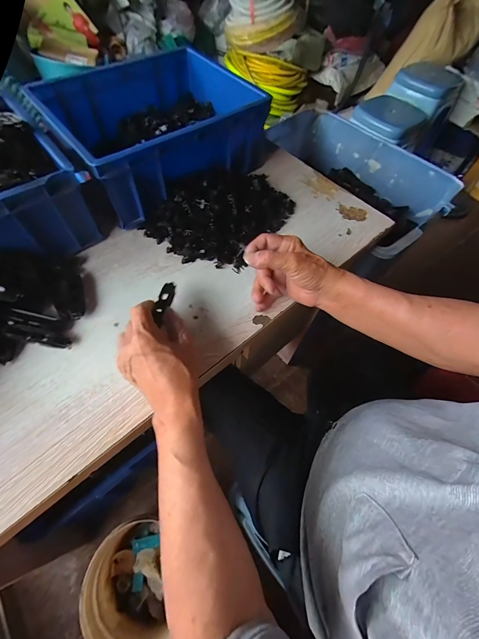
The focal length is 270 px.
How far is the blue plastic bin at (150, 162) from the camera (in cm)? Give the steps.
Opposite edges: (93, 174), (261, 89)
Physical size ≈ 34.6 cm
Size in the image = √((261 − 93)² + (174 − 89)²) = 188 px
Depth = focal length × physical size / size in the image = 270 × 34.6 / 188 = 49.7 cm
